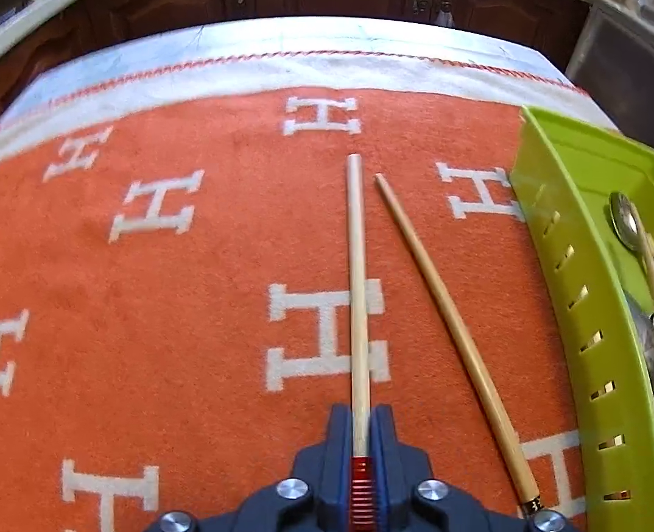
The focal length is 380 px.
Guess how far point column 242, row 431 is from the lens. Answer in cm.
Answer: Roughly 11.9 centimetres.
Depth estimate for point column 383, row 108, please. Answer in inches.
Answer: 9.3 inches or so.
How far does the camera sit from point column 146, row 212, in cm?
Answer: 17.8 centimetres, roughly.
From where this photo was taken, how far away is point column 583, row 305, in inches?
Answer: 4.9 inches from the camera.
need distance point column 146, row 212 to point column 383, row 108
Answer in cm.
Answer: ~16.1 centimetres
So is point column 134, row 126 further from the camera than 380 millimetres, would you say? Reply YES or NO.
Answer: NO
